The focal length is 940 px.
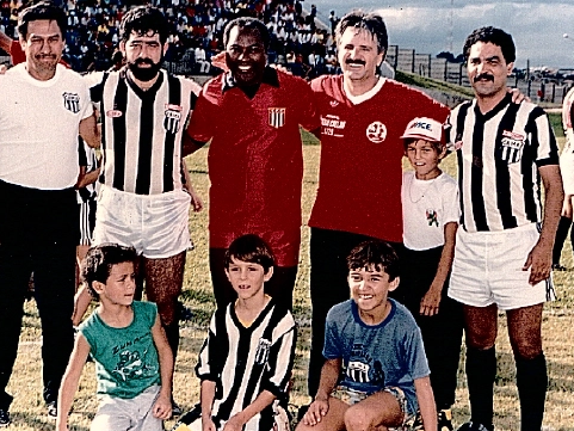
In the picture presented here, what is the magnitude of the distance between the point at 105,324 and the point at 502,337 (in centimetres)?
289

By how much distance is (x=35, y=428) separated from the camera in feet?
13.3

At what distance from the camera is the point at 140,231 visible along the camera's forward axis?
4.15m

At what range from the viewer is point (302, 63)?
2364 centimetres

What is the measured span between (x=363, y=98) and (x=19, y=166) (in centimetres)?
150

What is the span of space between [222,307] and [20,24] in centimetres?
149

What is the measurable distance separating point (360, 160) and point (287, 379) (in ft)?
3.18

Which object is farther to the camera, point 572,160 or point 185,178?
point 572,160

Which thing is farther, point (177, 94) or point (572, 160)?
point (572, 160)

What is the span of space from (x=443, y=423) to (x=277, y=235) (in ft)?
3.60

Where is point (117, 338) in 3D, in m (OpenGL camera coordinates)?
(-0.70, -0.51, -3.84)

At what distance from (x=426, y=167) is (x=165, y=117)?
1155 millimetres

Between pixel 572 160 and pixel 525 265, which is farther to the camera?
pixel 572 160

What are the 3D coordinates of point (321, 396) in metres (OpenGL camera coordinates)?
(0.14, -0.71, -3.67)

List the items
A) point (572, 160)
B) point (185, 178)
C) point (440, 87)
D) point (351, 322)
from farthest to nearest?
point (440, 87), point (572, 160), point (185, 178), point (351, 322)

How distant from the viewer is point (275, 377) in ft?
12.4

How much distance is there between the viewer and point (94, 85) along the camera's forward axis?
4163 mm

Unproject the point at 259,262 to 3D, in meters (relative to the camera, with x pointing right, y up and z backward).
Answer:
(-0.11, -0.19, -3.73)

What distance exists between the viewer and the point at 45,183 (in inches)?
159

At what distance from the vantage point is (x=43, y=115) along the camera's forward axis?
4.01 metres

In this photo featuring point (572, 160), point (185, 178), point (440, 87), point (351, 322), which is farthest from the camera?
point (440, 87)

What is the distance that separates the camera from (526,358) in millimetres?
3774

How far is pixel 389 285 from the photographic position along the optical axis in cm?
363
